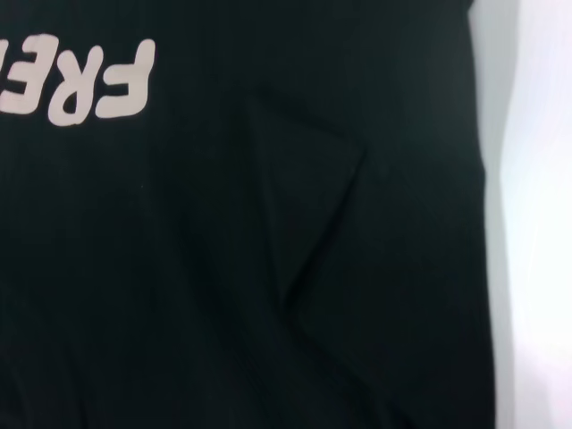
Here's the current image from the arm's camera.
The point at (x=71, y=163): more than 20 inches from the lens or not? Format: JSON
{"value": false}
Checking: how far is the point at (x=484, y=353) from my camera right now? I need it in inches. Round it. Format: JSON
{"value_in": 8}
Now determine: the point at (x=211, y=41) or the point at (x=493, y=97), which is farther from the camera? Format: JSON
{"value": "point at (x=211, y=41)"}
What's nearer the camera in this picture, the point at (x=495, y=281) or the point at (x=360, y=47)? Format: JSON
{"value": "point at (x=495, y=281)"}
